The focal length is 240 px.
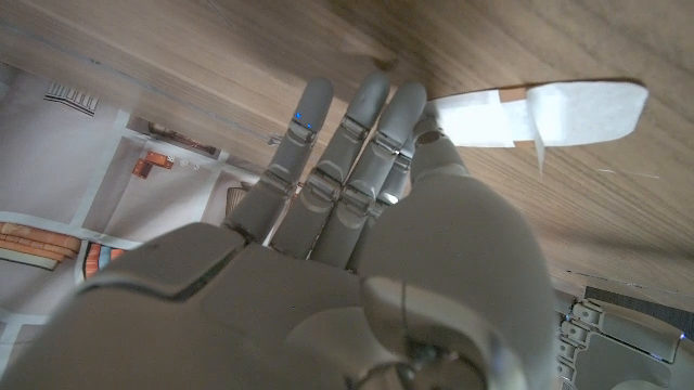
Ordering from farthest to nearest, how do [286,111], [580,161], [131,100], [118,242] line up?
[118,242], [131,100], [286,111], [580,161]

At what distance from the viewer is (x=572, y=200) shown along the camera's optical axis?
18.3 cm

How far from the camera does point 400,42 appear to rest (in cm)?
10.0

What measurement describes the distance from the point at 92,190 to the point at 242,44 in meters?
0.569

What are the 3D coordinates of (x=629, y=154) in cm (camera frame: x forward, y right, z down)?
(11.7, 13.5, -2.2)

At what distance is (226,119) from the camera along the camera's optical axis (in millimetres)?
288

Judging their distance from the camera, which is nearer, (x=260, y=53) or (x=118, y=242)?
(x=260, y=53)

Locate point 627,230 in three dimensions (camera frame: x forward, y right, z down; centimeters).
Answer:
(20.2, 23.2, 2.1)

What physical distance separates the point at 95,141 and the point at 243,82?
516 millimetres

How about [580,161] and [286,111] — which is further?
[286,111]

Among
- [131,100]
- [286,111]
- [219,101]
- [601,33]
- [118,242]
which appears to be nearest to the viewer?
[601,33]

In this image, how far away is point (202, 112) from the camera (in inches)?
11.46

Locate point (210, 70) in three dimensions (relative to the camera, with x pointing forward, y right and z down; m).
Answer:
(0.182, -0.106, -0.092)

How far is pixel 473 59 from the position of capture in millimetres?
96

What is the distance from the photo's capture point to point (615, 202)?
0.537 feet

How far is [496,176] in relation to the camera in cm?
18.8

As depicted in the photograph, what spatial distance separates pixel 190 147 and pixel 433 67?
1.892 feet

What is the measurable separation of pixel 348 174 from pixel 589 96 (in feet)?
0.328

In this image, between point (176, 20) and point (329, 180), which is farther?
point (176, 20)

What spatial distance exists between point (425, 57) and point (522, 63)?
36 millimetres

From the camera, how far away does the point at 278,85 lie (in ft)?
0.551

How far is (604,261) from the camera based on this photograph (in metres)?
0.322

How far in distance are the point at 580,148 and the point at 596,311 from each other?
0.673ft
